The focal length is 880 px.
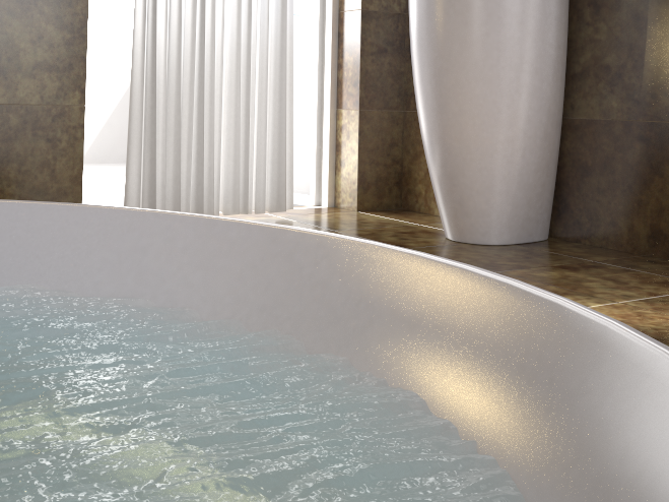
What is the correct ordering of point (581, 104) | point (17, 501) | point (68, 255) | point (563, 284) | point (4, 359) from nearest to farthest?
point (17, 501), point (4, 359), point (68, 255), point (563, 284), point (581, 104)

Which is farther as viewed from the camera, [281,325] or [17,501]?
[281,325]

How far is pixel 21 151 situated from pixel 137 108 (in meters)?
0.35

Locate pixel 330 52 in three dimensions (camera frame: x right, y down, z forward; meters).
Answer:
(-0.01, -0.72, 3.14)

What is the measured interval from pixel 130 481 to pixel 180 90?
1973 millimetres

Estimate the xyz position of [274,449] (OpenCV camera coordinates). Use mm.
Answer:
(-55, 172, 835)

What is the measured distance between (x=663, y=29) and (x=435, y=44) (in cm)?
59

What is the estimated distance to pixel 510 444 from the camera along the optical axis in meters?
0.84

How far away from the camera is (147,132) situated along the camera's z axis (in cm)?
256

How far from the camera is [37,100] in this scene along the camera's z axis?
7.96ft

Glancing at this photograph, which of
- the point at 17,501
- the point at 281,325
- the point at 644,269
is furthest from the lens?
the point at 644,269

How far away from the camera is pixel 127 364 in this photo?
1046 mm

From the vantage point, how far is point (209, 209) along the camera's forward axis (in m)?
2.73

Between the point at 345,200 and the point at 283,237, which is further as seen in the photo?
the point at 345,200

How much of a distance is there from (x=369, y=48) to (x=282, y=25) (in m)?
0.41

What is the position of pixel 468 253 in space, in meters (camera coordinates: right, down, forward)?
(0.35, 0.00, 2.37)

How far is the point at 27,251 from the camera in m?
1.42

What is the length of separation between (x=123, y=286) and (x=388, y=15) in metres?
2.01

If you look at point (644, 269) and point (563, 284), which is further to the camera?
point (644, 269)

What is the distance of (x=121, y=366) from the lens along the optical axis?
1040 mm

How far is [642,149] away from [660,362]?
1.82m

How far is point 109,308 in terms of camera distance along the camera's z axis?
1300 mm

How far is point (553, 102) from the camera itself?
2438mm
